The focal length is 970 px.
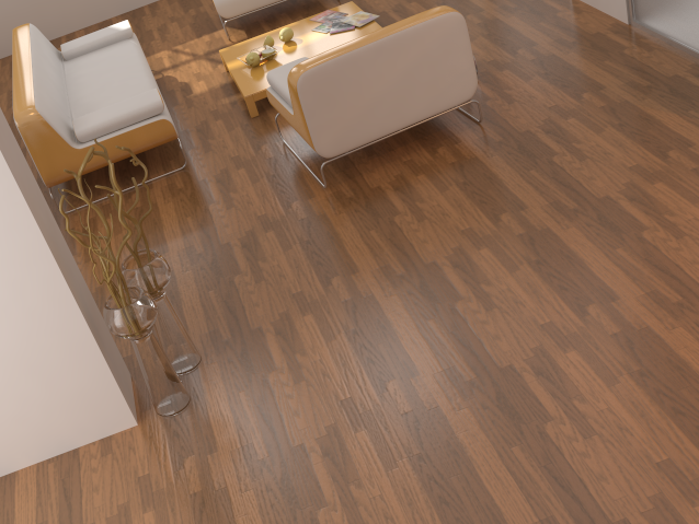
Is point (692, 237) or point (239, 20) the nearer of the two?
point (692, 237)

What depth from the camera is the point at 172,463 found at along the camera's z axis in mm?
3549

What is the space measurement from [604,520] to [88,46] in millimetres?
5260

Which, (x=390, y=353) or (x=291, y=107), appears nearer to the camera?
(x=390, y=353)

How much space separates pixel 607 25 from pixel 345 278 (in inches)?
101

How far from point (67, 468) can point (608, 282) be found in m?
2.20

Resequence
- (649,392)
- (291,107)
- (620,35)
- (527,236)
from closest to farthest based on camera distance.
(649,392) < (527,236) < (291,107) < (620,35)

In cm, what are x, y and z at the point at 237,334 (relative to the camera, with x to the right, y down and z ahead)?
(-48, 31, 414)

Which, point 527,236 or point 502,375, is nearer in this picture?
point 502,375

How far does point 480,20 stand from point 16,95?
116 inches

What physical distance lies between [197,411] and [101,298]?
1179mm

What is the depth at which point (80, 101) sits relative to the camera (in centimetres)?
602

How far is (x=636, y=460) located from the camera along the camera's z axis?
3052 millimetres

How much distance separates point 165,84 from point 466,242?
3.45 m

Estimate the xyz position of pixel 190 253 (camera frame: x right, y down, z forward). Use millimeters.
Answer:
(-798, -44, 4821)

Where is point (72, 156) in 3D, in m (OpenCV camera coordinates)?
(-1.57, -0.60, 5.42)

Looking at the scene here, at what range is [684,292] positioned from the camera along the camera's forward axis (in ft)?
12.0

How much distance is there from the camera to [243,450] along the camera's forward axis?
351 cm

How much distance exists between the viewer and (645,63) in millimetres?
5248

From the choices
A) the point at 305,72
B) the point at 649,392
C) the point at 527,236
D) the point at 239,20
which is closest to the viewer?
the point at 649,392

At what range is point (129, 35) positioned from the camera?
6.89 m

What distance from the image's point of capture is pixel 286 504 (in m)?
3.24

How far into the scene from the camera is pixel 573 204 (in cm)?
432
